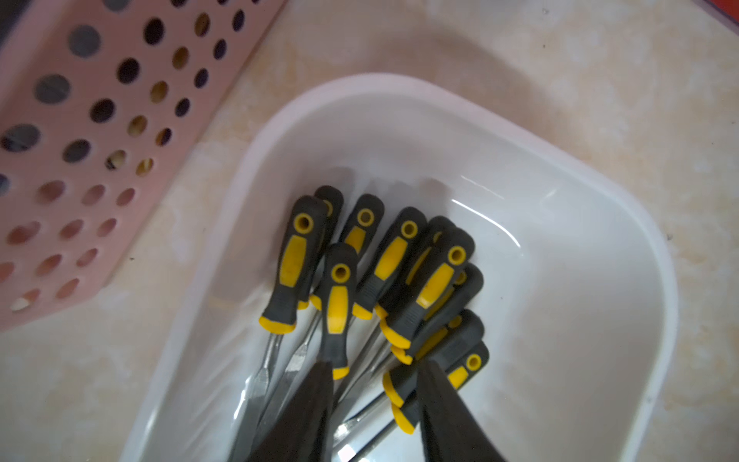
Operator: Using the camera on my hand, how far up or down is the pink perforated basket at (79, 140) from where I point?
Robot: Up by 2.9 inches.
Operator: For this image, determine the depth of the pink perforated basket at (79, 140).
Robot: Roughly 3.2 inches.
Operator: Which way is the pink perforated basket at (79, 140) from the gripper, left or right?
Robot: Left.
